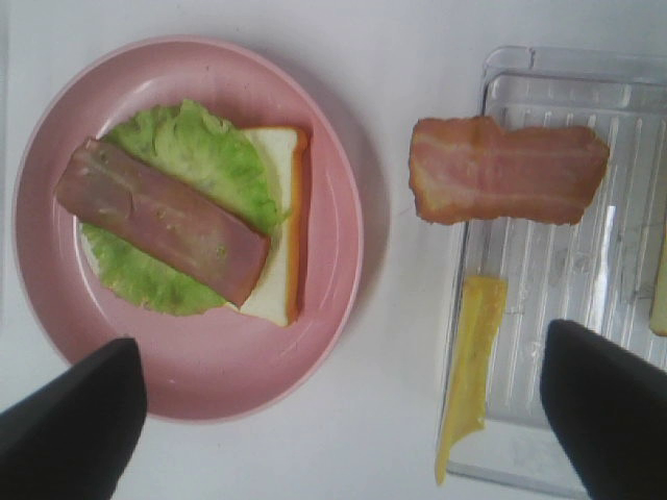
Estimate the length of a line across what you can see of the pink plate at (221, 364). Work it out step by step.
Real size: about 20.0 cm
Edges: (35, 128), (344, 320)
Apparent size = sqrt((344 - 35)^2 + (320 - 128)^2) = 364 px
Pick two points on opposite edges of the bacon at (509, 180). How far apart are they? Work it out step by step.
Real size: about 4.3 cm
Edges: (509, 131), (509, 216)
Apparent size = 216 - 131 = 85 px
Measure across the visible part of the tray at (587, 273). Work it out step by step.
Real size: about 10.0 cm
Edges: (461, 262), (653, 282)
Apparent size = sqrt((653 - 461)^2 + (282 - 262)^2) = 193 px
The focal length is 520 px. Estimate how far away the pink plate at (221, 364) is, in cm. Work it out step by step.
Depth = focal length * real size / apparent size = 520 * 20.0 / 364 = 28.6 cm
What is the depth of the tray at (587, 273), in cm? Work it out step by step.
Depth = focal length * real size / apparent size = 520 * 10.0 / 193 = 26.9 cm
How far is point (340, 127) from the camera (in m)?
0.296
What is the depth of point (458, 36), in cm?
28.0
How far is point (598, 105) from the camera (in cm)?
27.9
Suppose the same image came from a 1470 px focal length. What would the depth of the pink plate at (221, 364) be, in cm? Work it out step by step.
Depth = focal length * real size / apparent size = 1470 * 20.0 / 364 = 80.8 cm
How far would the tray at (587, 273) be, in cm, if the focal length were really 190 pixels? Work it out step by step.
Depth = focal length * real size / apparent size = 190 * 10.0 / 193 = 9.8 cm
